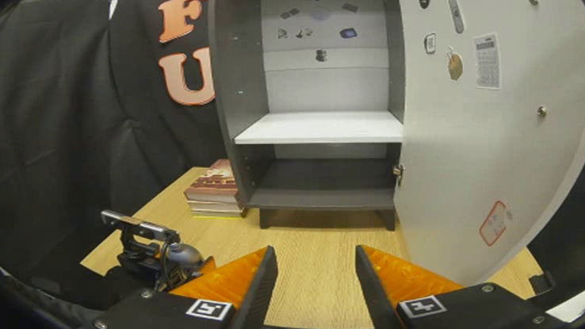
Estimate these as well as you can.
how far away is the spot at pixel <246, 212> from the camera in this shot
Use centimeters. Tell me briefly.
Depth: 72.2 centimetres.
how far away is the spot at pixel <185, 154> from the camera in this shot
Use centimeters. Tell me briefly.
Depth: 115.2 centimetres.
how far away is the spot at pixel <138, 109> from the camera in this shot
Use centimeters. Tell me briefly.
Depth: 95.6 centimetres.
